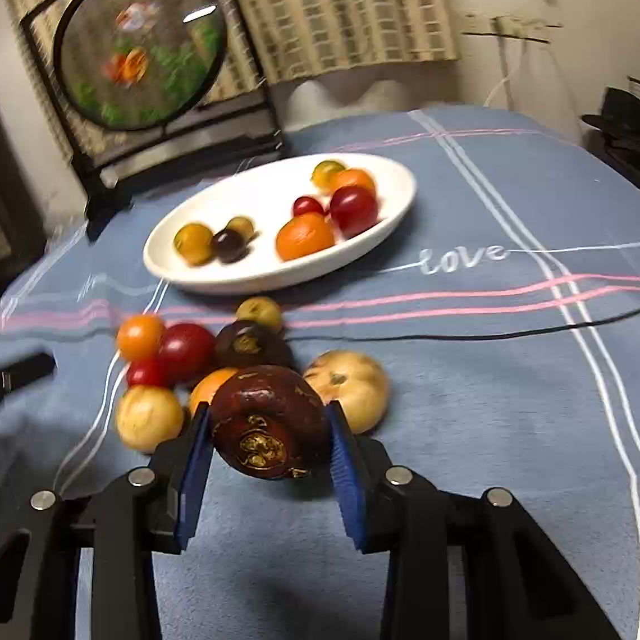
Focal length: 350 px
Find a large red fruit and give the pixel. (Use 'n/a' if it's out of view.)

x=186, y=350

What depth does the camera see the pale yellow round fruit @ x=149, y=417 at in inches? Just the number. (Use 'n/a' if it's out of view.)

6.3

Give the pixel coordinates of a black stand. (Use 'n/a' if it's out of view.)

x=142, y=46

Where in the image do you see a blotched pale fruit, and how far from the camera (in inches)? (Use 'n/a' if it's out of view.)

x=348, y=387, 5.6 inches

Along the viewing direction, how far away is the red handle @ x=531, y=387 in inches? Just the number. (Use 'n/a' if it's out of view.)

n/a

